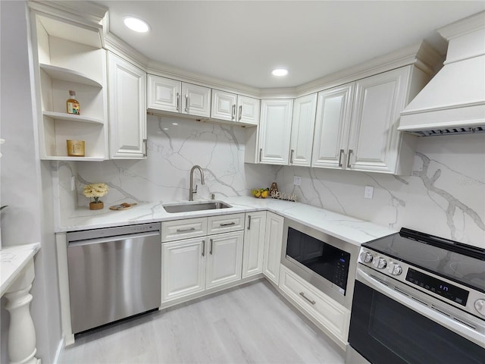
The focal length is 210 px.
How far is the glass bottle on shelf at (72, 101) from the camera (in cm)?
141.2
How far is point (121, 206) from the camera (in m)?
2.039
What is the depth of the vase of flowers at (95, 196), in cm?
185.0
